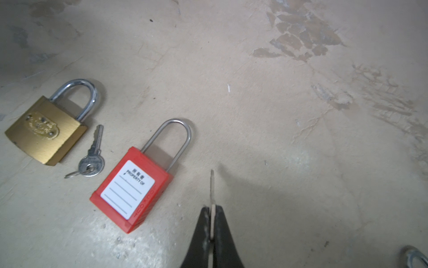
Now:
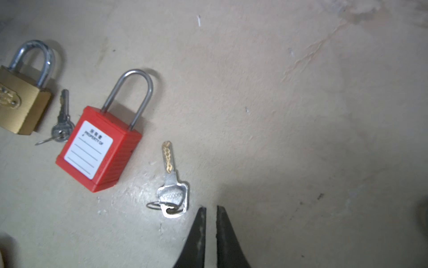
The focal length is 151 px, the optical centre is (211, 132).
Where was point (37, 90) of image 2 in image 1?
[78, 124]
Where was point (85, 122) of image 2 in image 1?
[128, 161]
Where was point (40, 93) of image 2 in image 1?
[79, 127]
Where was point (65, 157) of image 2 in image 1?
[101, 194]
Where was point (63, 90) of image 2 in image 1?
[99, 126]
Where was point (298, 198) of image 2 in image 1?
[309, 245]
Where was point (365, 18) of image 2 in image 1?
[344, 107]
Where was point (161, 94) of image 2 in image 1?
[194, 141]
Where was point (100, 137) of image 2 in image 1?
[142, 177]
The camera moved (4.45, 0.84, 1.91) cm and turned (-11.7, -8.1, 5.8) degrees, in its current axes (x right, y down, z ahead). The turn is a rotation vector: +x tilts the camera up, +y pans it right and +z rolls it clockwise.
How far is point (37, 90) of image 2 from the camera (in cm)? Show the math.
Match in image 1: (78, 124)
Lens distortion: small
Without the rotation = (78, 124) rotated by (11.7, 8.1, -5.8) degrees = (108, 106)
Shift in x = 108 − 37 = 71 px
Pixels from centre = 108 − 211 = -103 px
Depth = (focal length × move right − pixels from centre × move ahead) / shift = (151 × 4.45 − (-103) × 1.91) / 71 = (671.95 − (-196.73)) / 71 = 868.68 / 71 = 12.2 cm
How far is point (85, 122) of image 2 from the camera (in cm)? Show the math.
Match in image 1: (128, 161)
Lens distortion: small
Without the rotation = (128, 161) rotated by (11.7, 8.1, -5.8) degrees = (157, 136)
Shift in x = 157 − 85 = 72 px
Pixels from centre = 157 − 211 = -54 px
Depth = (focal length × move right − pixels from centre × move ahead) / shift = (151 × 4.45 − (-54) × 1.91) / 72 = (671.95 − (-103.14)) / 72 = 775.09 / 72 = 10.8 cm
